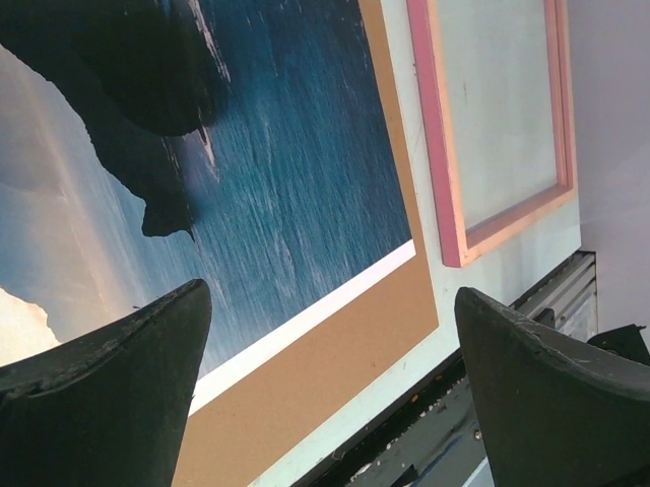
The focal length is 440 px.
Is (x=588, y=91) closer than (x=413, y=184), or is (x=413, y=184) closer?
(x=413, y=184)

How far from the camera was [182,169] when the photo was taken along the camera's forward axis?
254 mm

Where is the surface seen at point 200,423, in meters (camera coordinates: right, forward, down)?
(-0.076, 0.267, 0.110)

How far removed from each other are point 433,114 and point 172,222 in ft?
0.87

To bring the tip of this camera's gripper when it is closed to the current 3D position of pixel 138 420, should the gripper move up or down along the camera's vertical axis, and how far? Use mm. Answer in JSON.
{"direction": "down", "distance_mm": 22}

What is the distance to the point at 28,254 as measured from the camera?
8.10 inches

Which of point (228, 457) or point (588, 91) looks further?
point (588, 91)

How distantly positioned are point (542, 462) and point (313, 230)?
24.7 cm

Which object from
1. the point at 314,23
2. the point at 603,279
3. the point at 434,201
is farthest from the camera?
the point at 603,279

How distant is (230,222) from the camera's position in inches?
10.85

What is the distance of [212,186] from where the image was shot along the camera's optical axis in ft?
0.88

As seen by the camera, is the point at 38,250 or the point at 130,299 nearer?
the point at 38,250

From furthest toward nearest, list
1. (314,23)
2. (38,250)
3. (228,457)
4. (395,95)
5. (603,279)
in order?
1. (603,279)
2. (395,95)
3. (314,23)
4. (228,457)
5. (38,250)

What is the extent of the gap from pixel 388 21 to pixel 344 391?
0.31 meters

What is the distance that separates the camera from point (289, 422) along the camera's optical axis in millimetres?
314

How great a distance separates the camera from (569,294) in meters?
0.68

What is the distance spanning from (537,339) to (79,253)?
212 millimetres

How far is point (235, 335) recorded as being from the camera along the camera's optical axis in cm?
28.2

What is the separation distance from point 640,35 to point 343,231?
608 millimetres

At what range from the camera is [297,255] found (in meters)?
0.31

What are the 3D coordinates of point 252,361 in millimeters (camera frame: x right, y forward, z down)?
(-48, 291, 79)

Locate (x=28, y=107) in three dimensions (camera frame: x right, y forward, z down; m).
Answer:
(-0.137, 0.204, -0.063)

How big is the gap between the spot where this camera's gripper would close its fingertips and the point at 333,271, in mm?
188

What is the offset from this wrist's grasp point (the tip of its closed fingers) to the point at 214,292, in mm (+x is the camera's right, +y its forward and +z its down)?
(-70, 122, 12)

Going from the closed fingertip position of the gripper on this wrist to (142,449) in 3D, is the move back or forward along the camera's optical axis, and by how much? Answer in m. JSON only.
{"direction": "back", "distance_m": 0.049}

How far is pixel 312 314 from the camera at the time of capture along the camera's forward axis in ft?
1.06

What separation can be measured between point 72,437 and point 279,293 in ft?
0.75
